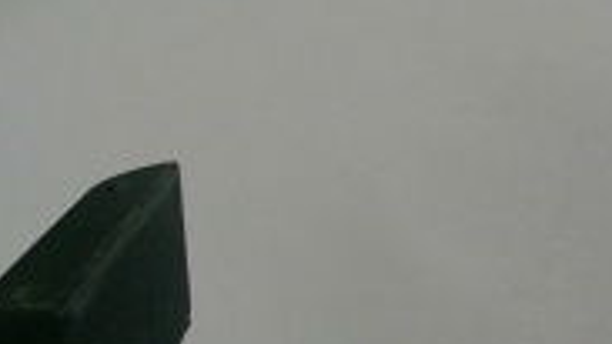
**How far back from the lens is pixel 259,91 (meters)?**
Approximately 0.248 meters.

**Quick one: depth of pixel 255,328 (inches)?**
Approximately 7.6 inches.

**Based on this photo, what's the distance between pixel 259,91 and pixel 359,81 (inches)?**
Approximately 1.4 inches.

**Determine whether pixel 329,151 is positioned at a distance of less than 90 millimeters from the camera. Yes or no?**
No.

